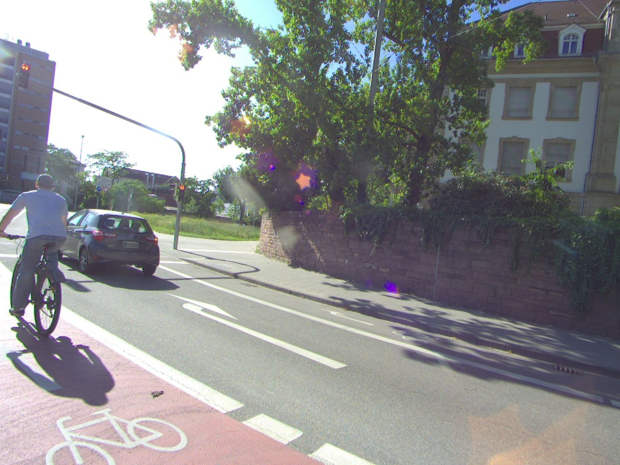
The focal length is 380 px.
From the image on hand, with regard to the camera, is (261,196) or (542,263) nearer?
(542,263)

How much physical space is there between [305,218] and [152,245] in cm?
763

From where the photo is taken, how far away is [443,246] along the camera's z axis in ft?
35.6

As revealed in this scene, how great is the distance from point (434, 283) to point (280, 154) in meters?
9.67

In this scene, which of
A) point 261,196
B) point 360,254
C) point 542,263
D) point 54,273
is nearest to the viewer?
point 54,273

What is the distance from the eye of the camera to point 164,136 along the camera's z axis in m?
18.6

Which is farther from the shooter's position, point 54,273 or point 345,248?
point 345,248

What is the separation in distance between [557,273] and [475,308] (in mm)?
2197

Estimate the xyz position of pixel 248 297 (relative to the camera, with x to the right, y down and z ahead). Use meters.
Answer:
(-1.44, 1.47, 8.99)

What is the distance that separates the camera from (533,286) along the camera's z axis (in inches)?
363

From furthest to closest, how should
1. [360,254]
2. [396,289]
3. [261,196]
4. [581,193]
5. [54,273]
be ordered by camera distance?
1. [581,193]
2. [261,196]
3. [360,254]
4. [396,289]
5. [54,273]

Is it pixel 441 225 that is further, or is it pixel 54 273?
pixel 441 225

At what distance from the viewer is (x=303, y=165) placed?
19667 mm

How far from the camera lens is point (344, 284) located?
1266cm

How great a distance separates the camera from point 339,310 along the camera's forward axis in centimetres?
892

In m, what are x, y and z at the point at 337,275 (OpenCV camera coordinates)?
(1.04, 1.55, 14.26)

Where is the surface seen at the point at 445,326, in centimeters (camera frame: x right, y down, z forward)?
(289, 193, 799)

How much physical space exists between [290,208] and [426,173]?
6.51 metres

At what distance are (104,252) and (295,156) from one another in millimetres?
11589

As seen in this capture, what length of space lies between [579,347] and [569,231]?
2789mm

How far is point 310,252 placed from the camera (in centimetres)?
1597

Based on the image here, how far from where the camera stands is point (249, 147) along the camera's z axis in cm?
1803

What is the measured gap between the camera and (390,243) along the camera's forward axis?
482 inches
